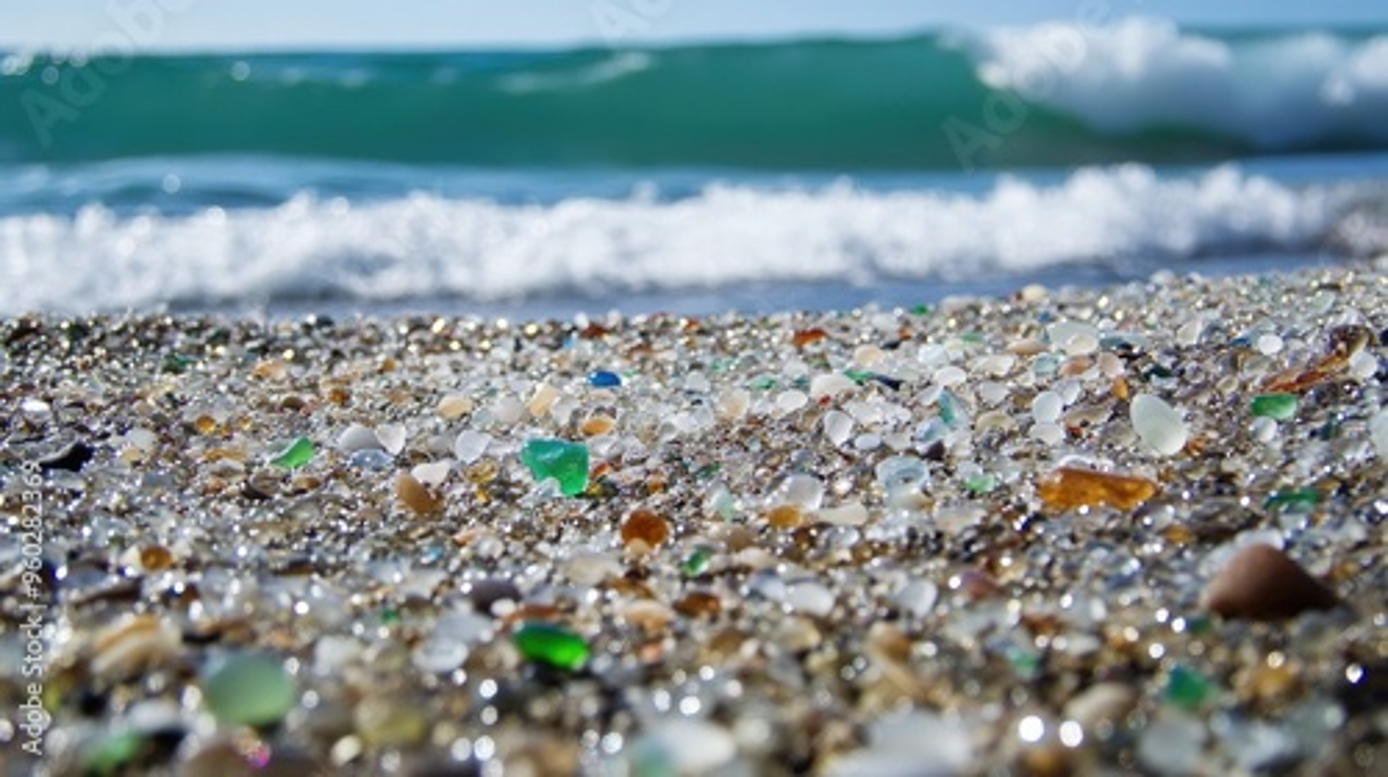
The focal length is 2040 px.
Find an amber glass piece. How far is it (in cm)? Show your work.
Pixel: (1095, 489)
Edge pixels: (1036, 489), (1156, 492)
Apparent size = sqrt((1156 - 1036)**2 + (492 - 489)**2) = 120 px
Real size ~ 2.5 cm
Distance = focal length * real size / apparent size = 2040 * 2.5 / 120 = 42.5 cm
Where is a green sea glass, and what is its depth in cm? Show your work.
Pixel: (248, 689)
Edge pixels: (204, 689), (295, 692)
Apparent size = sqrt((295 - 204)**2 + (692 - 689)**2) = 91 px
Real size ~ 1.5 cm
Distance = focal length * real size / apparent size = 2040 * 1.5 / 91 = 33.6 cm
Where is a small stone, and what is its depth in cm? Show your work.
Pixel: (1264, 586)
Edge pixels: (1206, 586), (1333, 592)
Apparent size = sqrt((1333 - 1206)**2 + (592 - 586)**2) = 127 px
Real size ~ 2.3 cm
Distance = focal length * real size / apparent size = 2040 * 2.3 / 127 = 36.9 cm
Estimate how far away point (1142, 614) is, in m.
0.374
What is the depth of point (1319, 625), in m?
0.358
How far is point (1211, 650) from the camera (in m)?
0.358
